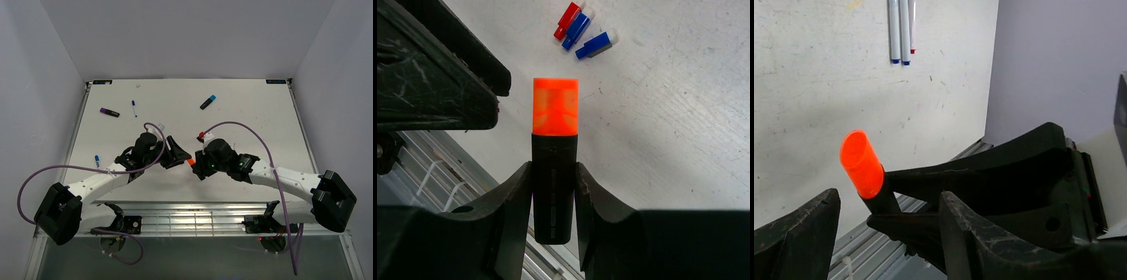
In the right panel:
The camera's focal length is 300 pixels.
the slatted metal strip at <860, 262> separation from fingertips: 0.260 m
